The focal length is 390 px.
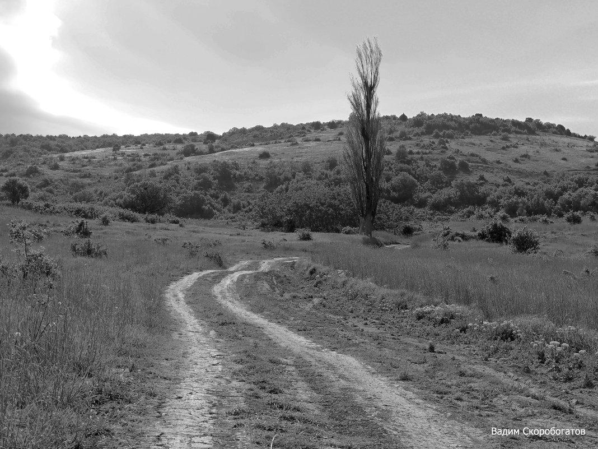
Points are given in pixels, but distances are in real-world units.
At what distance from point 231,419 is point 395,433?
164 centimetres

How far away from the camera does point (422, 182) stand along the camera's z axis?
7950 cm

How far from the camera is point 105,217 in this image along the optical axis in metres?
39.5

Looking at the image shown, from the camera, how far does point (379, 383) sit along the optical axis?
17.8 ft

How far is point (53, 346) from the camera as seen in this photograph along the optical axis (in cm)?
469

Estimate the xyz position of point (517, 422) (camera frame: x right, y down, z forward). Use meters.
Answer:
(2.33, 2.12, 4.21)

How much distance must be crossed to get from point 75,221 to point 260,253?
14.7 m

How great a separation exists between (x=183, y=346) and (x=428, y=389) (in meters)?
4.27

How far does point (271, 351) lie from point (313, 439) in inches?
134

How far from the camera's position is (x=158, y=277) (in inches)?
629

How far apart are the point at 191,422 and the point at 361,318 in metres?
7.12

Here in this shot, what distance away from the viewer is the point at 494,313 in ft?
28.6

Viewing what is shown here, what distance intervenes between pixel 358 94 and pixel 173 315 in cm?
2956

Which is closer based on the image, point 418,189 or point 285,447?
point 285,447

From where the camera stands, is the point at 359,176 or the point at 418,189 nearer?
the point at 359,176

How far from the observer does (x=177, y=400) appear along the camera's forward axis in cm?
446

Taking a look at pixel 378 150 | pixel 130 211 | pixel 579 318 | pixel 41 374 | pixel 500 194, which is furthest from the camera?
pixel 500 194

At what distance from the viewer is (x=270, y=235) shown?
146 ft

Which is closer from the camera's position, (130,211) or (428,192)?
(130,211)

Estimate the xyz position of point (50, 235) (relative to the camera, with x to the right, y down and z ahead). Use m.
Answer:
(-16.18, 0.69, 25.69)

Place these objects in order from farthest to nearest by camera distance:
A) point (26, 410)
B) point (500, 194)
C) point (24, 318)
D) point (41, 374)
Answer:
1. point (500, 194)
2. point (24, 318)
3. point (41, 374)
4. point (26, 410)

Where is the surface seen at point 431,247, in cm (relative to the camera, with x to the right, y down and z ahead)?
(990, 172, 2947)

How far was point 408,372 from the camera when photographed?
19.6 ft
